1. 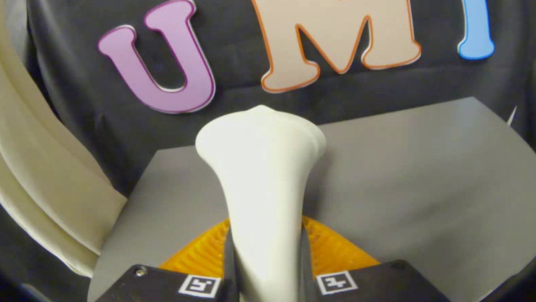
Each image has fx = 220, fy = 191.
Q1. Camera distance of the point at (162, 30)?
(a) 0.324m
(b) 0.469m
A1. a

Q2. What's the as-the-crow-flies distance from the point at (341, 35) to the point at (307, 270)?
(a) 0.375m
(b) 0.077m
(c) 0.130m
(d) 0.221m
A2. a

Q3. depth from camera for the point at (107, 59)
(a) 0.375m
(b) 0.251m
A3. a

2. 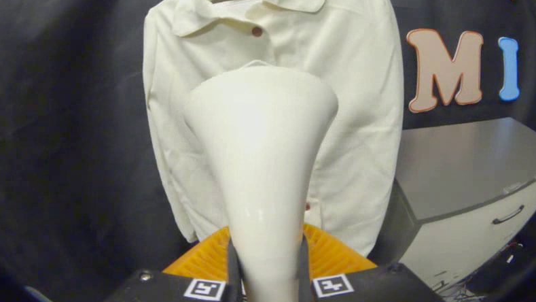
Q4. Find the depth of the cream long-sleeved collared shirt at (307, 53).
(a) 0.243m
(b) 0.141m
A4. a

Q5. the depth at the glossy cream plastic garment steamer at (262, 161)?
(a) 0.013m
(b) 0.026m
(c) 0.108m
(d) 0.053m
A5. c

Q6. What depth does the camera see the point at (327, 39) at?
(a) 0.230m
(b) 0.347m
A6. a

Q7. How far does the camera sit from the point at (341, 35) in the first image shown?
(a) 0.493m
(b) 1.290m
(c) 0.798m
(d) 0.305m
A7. d

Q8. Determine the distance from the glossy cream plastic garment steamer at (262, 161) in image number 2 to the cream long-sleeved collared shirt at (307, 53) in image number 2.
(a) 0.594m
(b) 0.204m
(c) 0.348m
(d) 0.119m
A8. b

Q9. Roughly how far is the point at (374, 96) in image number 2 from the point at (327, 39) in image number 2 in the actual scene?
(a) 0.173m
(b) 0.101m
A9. b

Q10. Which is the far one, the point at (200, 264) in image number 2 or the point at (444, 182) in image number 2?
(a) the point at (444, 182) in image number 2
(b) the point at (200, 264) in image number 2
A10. a

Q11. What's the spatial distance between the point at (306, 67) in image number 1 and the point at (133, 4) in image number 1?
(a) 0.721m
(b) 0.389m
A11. b

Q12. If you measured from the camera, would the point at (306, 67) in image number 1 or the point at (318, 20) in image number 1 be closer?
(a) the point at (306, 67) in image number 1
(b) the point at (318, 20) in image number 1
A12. b

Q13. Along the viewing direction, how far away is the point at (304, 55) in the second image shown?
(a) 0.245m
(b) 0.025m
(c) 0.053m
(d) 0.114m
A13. a

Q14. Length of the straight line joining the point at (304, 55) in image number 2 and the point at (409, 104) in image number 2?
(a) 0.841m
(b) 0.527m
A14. b

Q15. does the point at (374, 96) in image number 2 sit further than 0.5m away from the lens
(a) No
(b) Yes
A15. a

